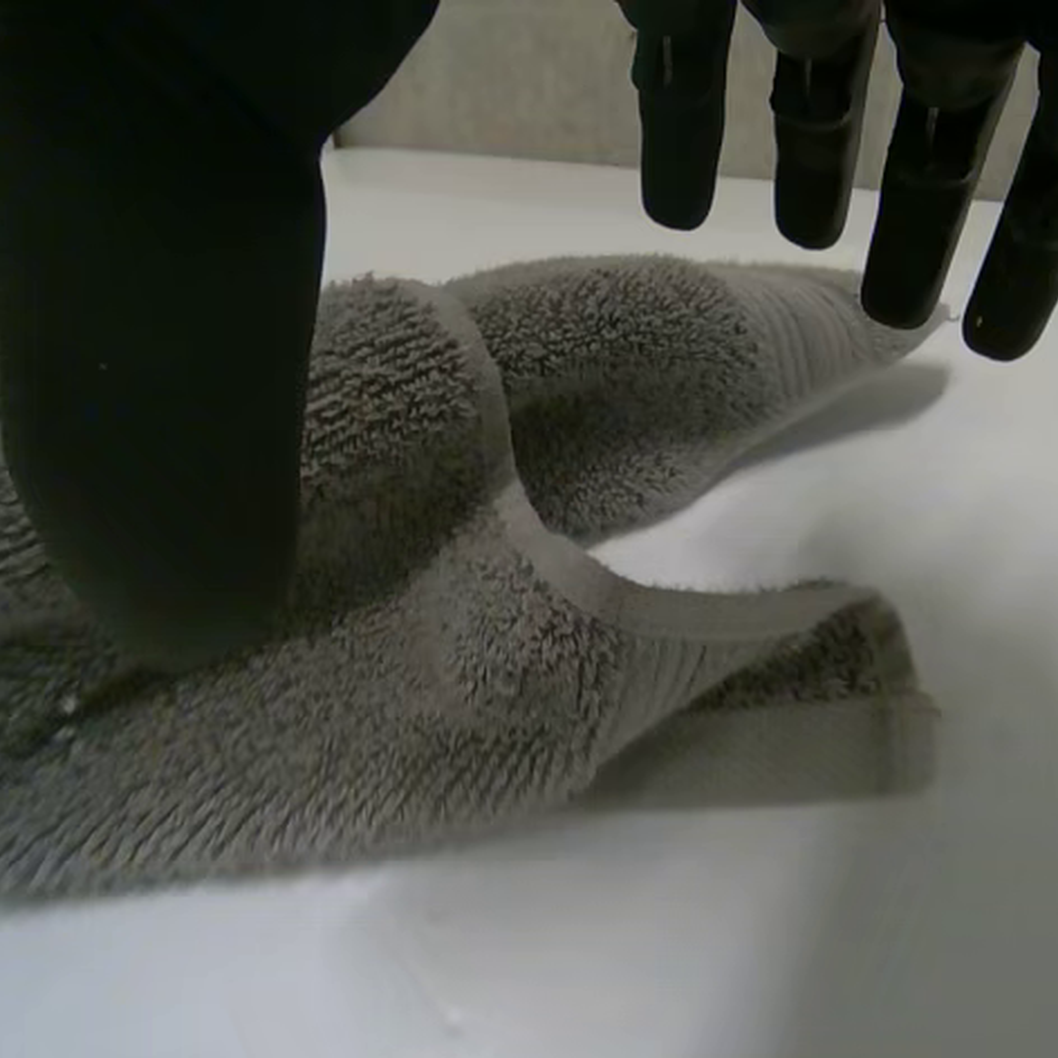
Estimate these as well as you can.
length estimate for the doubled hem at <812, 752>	0.071m
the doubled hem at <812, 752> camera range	0.189m
